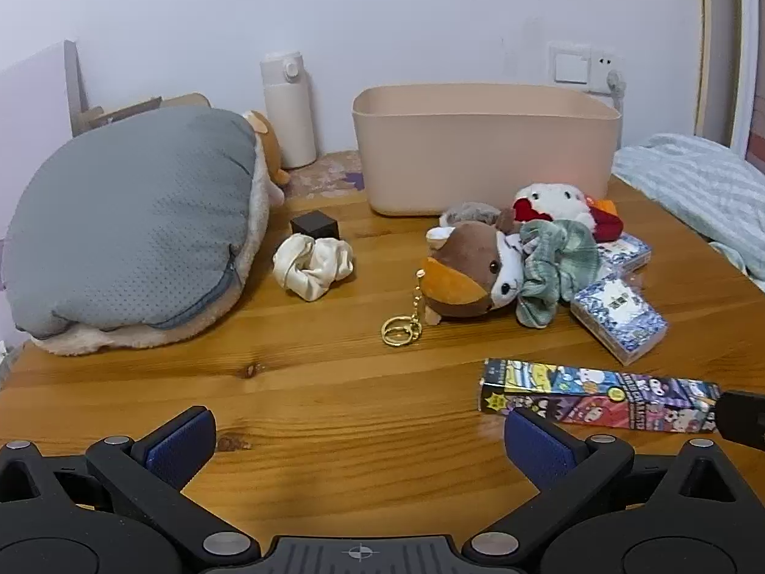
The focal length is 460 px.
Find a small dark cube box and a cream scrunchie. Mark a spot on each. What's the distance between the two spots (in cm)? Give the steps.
Small dark cube box: at (313, 218), depth ≈ 43.9 cm
Cream scrunchie: at (309, 265), depth ≈ 38.3 cm
Difference across the image ≈ 5.1 cm
Depth difference = 43.9 - 38.3 = 5.6 cm
Straight-line distance = sqrt(difference across the image^2 + depth difference^2) = sqrt(5.1^2 + 5.6^2) = 7.6 cm
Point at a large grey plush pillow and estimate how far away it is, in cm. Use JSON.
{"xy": [130, 226], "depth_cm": 33.3}
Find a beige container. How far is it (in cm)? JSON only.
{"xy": [435, 147], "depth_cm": 42.7}
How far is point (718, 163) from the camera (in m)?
0.50
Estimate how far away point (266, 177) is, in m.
0.43
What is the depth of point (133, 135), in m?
0.39
